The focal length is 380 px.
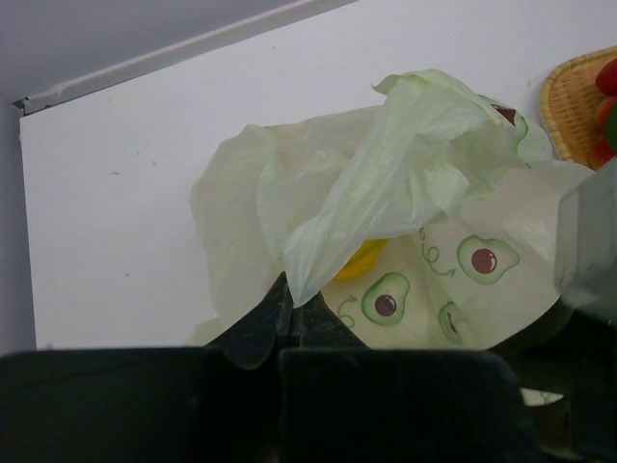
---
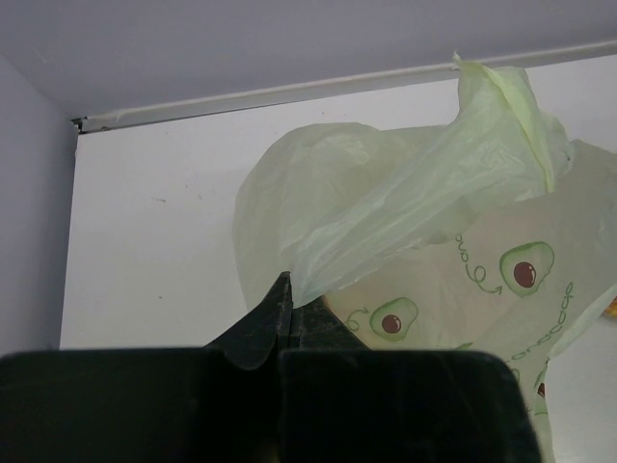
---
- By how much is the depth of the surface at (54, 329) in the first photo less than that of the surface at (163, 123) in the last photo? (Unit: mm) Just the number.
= 127
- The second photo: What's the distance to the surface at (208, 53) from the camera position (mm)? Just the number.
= 519
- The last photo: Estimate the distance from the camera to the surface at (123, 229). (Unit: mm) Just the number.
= 506
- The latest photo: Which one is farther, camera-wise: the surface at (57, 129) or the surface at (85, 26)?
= surface at (57, 129)
